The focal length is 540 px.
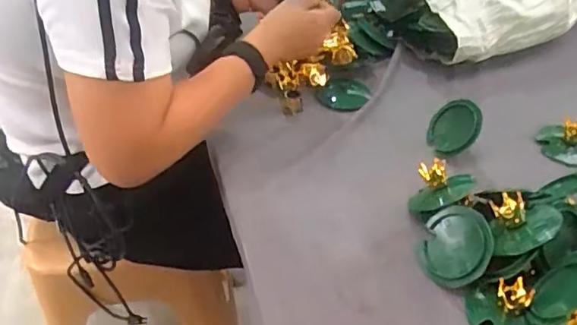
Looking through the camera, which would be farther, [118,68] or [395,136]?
[395,136]

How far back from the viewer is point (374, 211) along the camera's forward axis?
593 mm

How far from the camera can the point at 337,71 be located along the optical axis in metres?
0.805

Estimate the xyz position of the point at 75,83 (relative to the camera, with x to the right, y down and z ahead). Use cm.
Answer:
(-21.9, -8.1, 55.7)

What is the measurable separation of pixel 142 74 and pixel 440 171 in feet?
1.072

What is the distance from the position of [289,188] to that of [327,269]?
119 mm

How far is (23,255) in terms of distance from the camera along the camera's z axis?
5.054ft

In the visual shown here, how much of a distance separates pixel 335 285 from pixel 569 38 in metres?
0.658

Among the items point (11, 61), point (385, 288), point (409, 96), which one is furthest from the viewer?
point (409, 96)

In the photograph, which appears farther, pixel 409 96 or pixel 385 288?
pixel 409 96

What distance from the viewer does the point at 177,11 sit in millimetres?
598

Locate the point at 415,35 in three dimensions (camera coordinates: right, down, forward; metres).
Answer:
(0.206, -0.206, 0.873)

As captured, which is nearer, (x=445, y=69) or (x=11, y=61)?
(x=11, y=61)

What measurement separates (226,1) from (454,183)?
474 millimetres

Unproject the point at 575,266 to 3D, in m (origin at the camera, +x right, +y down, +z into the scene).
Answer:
(0.257, 0.093, 0.483)

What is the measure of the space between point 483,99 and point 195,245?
457 mm

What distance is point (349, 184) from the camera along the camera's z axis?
63.0cm

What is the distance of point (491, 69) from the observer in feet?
2.748

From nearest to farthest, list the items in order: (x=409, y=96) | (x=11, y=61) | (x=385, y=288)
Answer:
(x=385, y=288)
(x=11, y=61)
(x=409, y=96)

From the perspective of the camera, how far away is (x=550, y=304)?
47.1 cm

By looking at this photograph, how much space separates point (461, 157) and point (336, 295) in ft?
0.825

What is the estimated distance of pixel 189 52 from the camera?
69.7 cm

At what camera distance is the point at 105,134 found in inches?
22.30
